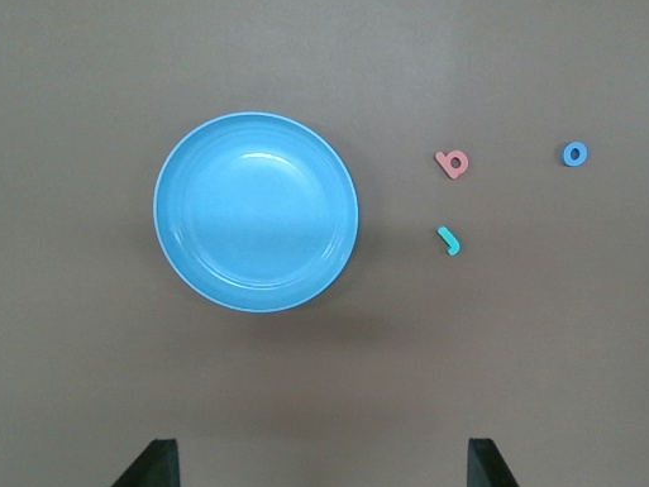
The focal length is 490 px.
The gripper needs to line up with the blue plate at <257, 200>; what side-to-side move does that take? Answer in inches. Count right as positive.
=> -3.5
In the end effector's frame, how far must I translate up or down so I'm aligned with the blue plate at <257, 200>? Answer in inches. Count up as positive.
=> 3.8
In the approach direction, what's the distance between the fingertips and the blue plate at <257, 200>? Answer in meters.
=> 0.341
